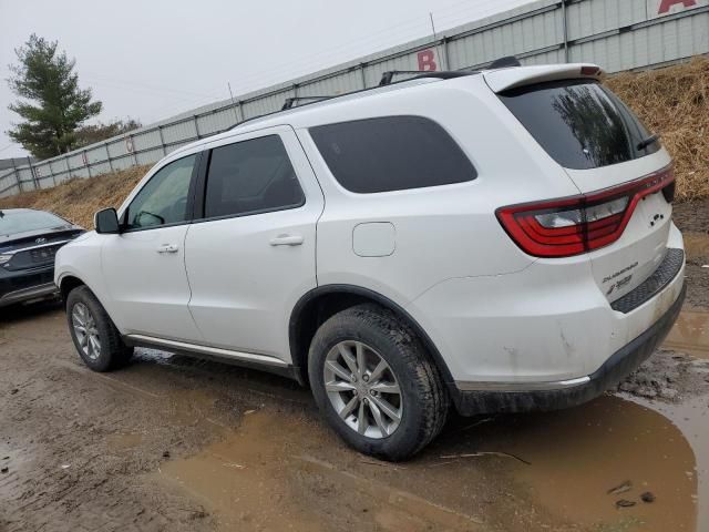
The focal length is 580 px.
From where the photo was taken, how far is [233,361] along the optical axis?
3764 millimetres

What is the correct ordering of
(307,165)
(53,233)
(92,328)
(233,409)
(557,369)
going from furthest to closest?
(53,233) → (92,328) → (233,409) → (307,165) → (557,369)

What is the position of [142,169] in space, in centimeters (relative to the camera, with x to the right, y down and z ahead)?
(-825, -377, 2241)

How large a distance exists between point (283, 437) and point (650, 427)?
2.07 meters

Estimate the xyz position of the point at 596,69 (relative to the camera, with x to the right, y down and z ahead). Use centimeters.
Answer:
(128, -104, 306)

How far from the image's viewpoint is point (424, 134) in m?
2.71

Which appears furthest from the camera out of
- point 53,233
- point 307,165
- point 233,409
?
point 53,233

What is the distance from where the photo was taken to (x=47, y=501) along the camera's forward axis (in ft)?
10.2

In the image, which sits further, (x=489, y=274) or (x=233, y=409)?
(x=233, y=409)

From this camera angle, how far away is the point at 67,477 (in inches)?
132

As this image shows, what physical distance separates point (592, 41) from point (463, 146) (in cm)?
971

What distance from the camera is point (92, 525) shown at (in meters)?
2.82

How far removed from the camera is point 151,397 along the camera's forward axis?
442 cm

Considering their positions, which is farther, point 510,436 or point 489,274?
point 510,436

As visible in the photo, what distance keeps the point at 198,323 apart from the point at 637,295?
2635 millimetres

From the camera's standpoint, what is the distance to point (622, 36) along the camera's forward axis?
408 inches

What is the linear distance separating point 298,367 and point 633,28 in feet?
32.4

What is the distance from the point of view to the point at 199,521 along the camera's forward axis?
275cm

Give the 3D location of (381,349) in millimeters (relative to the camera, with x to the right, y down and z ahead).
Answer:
(132, 406, 2797)

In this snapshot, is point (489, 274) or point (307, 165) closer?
point (489, 274)

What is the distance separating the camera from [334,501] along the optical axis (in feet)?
9.12

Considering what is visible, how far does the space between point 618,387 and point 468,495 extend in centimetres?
139

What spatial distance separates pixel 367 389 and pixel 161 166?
2.32 metres
